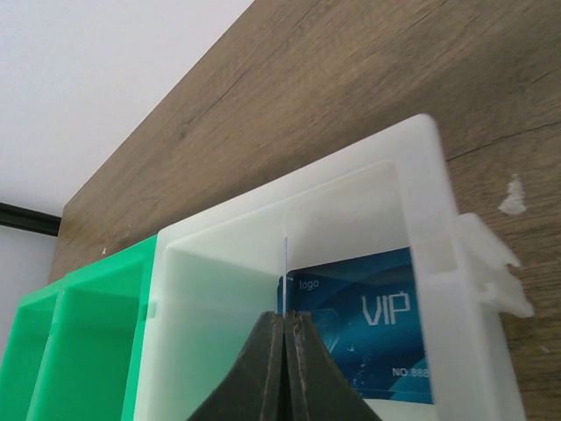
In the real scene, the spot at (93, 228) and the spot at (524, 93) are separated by 491 millimetres, point to point.
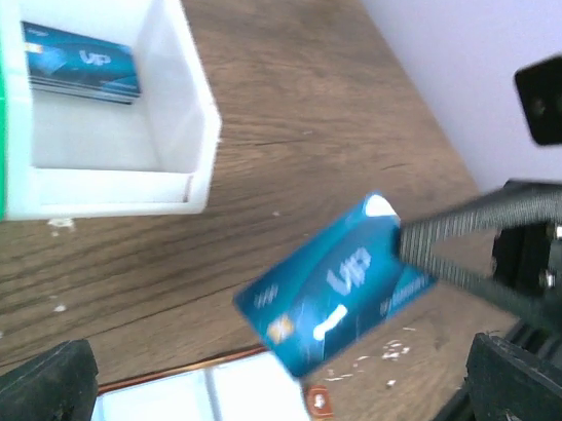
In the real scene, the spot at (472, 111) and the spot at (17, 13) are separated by 674 millimetres, point to point.
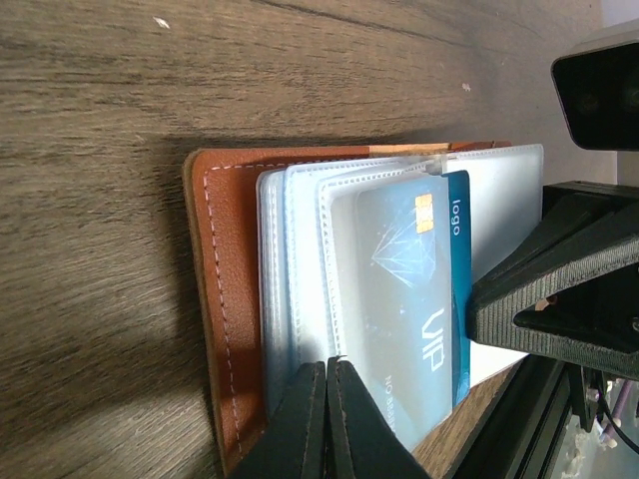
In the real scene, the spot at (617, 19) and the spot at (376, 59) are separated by 601 millimetres, point to point.
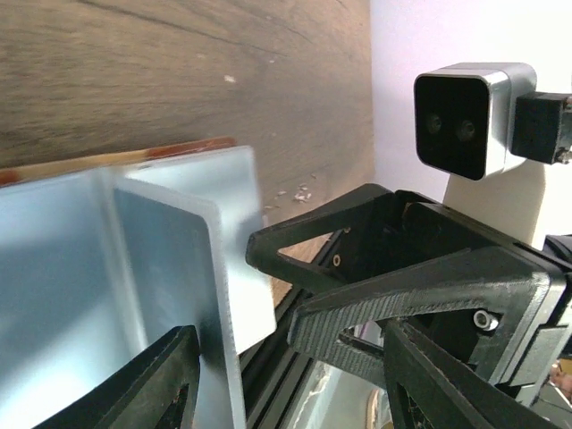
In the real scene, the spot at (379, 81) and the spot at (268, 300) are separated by 570 millimetres, point to point.
